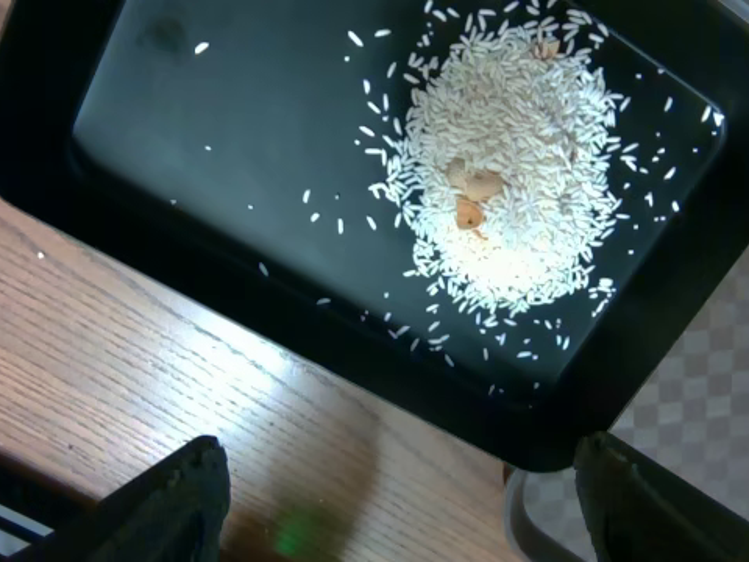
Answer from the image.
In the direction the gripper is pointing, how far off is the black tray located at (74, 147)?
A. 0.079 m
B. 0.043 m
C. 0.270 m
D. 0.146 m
D
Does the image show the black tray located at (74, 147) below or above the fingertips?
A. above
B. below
A
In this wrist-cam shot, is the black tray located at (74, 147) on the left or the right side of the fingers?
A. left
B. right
A
